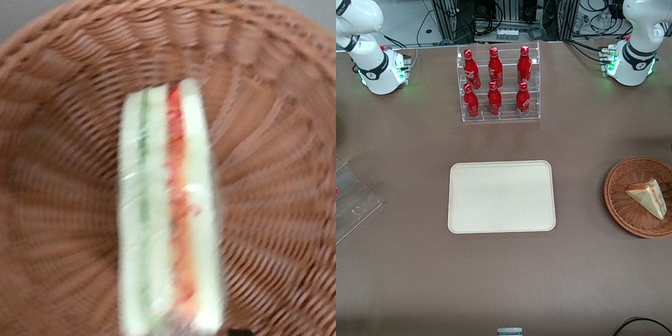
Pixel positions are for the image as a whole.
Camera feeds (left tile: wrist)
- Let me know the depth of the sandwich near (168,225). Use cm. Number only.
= 27.1
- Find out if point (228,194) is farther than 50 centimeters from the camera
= no
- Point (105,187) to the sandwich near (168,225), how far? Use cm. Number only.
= 9.5
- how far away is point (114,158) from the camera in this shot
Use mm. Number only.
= 346
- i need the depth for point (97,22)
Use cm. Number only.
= 28.9
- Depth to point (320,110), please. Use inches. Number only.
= 12.8
